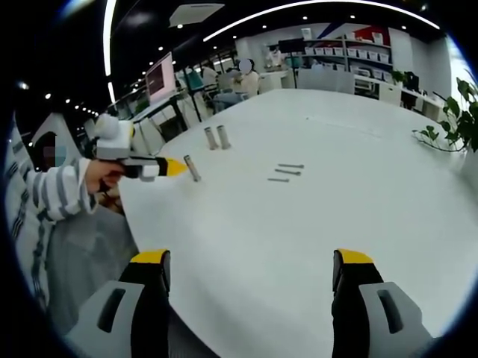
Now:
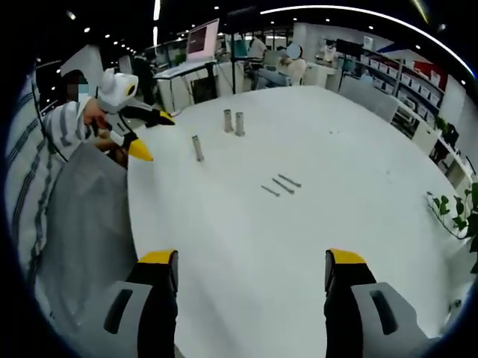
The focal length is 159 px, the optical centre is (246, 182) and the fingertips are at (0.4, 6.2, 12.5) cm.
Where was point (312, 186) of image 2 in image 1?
[313, 164]
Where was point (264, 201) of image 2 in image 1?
[275, 190]
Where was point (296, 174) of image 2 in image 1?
[294, 159]
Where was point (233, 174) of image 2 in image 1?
[235, 179]
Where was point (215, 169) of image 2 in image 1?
[214, 182]
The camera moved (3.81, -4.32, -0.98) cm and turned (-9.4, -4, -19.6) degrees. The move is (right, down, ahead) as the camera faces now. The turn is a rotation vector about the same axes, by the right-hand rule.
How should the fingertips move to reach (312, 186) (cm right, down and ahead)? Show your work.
Match in image 1: (313, 164)
Lens distortion: small
Without the rotation = (313, 164) rotated by (9.4, 4, 19.6) degrees = (335, 163)
Shift in x = 335 - 312 = 23 px
Pixels from centre = 335 - 246 = 89 px
Depth = (focal length · move right - pixels from centre · move ahead) / shift = (159 · 3.81 - 89 · (-0.98)) / 23 = (605.79 - (-87.22)) / 23 = 693.01 / 23 = 30.1 cm
Right of the camera ≈ 13.3 cm
Down from the camera ≈ 0.9 cm
Offset = (right, down, depth) - fingertips = (13.3, 0.9, 30.1) - (0.4, 6.2, 12.5) = (12.9, -5.3, 17.6) cm
Between the fingers? no
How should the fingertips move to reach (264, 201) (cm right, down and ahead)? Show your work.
Match in image 1: (275, 190)
Lens distortion: small
Without the rotation = (275, 190) rotated by (9.4, 4, 19.6) degrees = (286, 176)
Shift in y = 176 - 201 = -25 px
Pixels from centre = 176 - 182 = -6 px
Depth = (focal length · move down - pixels from centre · move ahead) / shift = (159 · (-4.32) - (-6) · (-0.98)) / (-25) = (-686.88 - 5.88) / (-25) = -692.76 / (-25) = 27.7 cm
Right of the camera = (x - centre x) · depth / focal length = (264 - 246) · 27.7 / 159 = 3.1 cm
Down from the camera = (y - centre y) · depth / focal length = (201 - 182) · 27.7 / 159 = 3.3 cm
Offset = (right, down, depth) - fingertips = (3.1, 3.3, 27.7) - (0.4, 6.2, 12.5) = (2.7, -2.9, 15.2) cm
Between the fingers? no
